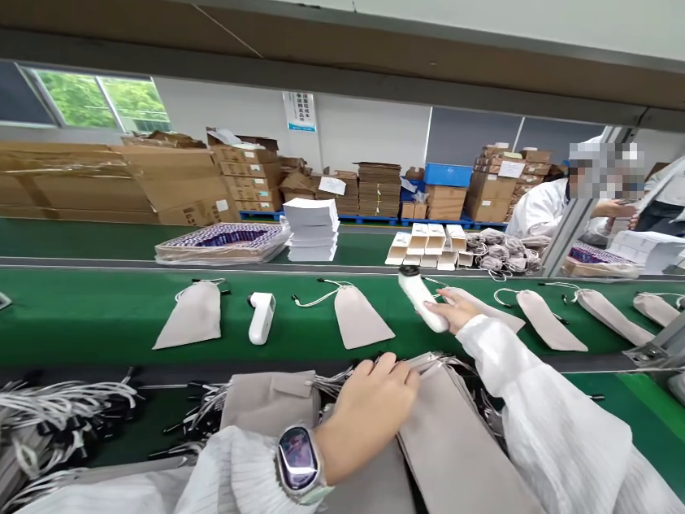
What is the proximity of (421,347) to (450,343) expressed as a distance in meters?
0.05

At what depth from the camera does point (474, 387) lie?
11.47 inches

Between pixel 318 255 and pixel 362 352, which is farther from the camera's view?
pixel 318 255

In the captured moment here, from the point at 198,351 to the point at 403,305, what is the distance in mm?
340

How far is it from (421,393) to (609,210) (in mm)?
940

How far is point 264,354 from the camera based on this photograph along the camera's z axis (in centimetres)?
41.7

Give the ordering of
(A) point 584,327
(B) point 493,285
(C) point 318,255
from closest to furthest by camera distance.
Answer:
(A) point 584,327, (B) point 493,285, (C) point 318,255

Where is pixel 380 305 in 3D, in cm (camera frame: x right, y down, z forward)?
(7.9, 13.4, 52.6)

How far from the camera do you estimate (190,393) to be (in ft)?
1.18

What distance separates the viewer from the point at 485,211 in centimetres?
302.6

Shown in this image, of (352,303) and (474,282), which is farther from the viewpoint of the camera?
(474,282)

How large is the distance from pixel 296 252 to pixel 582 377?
68.4 centimetres

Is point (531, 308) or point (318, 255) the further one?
point (318, 255)

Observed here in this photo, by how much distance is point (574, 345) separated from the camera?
32.9 cm

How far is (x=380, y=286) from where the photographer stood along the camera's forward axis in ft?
2.00

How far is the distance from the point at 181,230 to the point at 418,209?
8.614 feet

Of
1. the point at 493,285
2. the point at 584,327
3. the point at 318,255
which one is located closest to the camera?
the point at 584,327

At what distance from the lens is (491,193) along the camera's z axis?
291.6 centimetres

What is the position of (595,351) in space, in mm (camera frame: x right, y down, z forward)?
(417, 212, 317)

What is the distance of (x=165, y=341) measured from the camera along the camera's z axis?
46.2cm

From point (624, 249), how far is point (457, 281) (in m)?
0.62

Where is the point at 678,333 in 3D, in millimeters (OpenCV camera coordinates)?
(493, 151, 246)

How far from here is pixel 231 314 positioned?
0.54 metres
